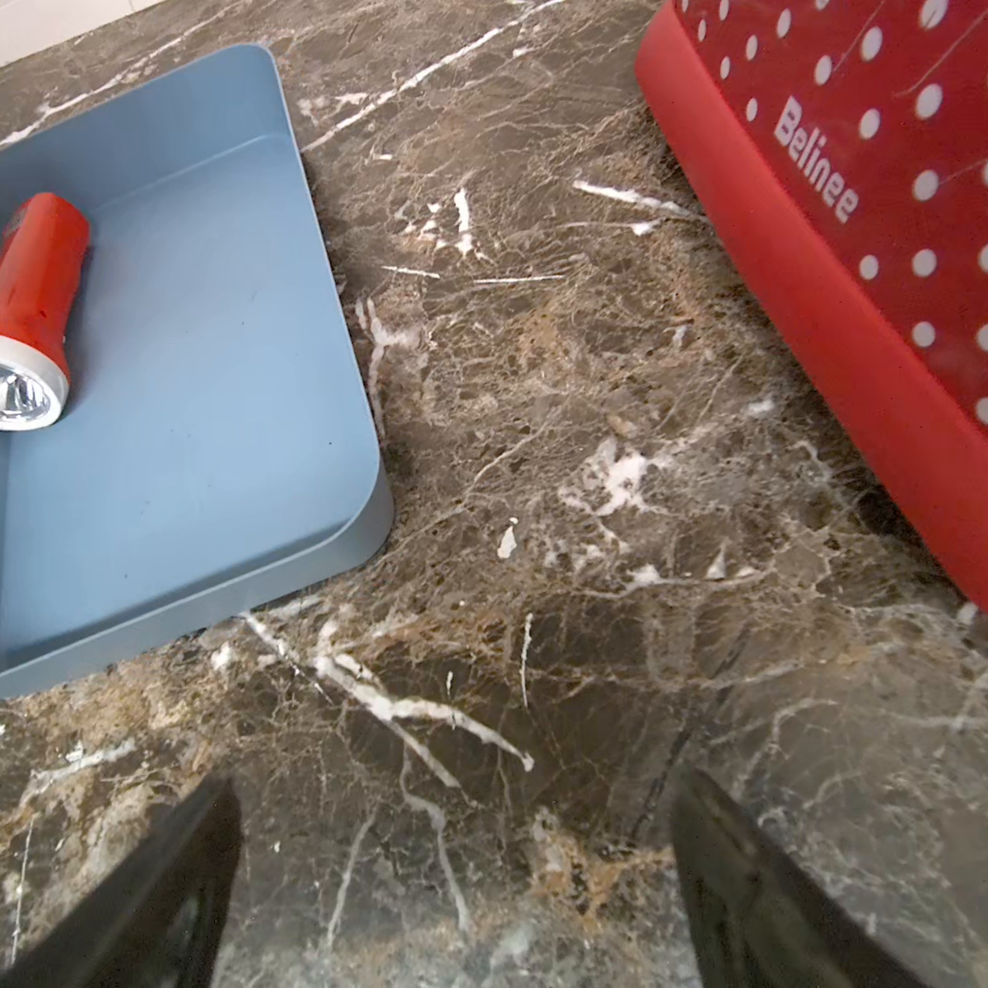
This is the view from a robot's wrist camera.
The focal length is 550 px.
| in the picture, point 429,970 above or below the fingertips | Below |
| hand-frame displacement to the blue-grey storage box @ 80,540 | Left 0.161 meters, down 0.035 meters and forward 0.139 meters |
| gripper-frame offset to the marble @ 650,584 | Right 0.065 meters, down 0.022 meters and forward 0.091 meters |
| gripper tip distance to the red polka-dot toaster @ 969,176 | 0.169 meters |
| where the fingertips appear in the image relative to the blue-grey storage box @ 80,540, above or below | Below |
